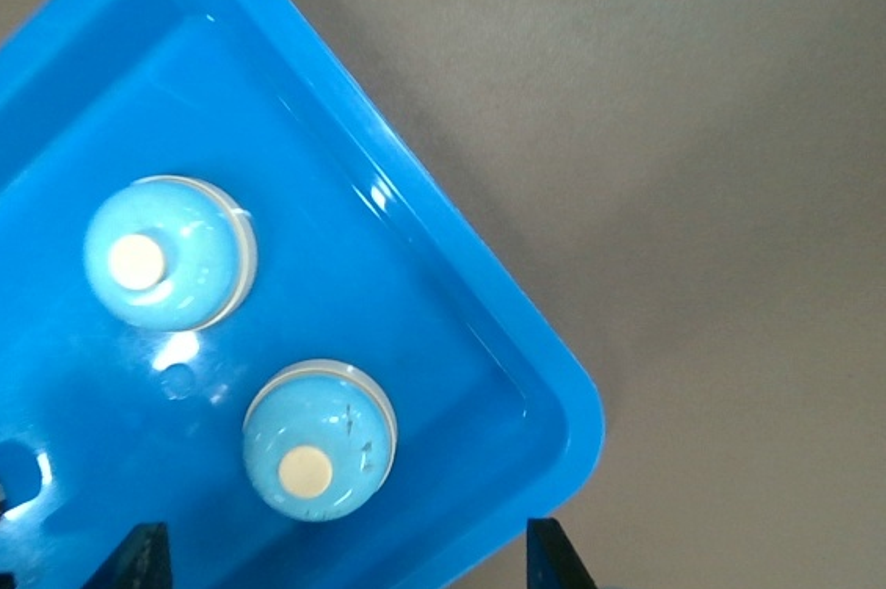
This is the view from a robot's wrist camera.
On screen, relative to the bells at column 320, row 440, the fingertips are lower.
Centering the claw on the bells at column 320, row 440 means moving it 0.5 inches left and 0.2 inches up.
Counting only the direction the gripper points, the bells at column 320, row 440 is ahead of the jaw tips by 2.5 inches.
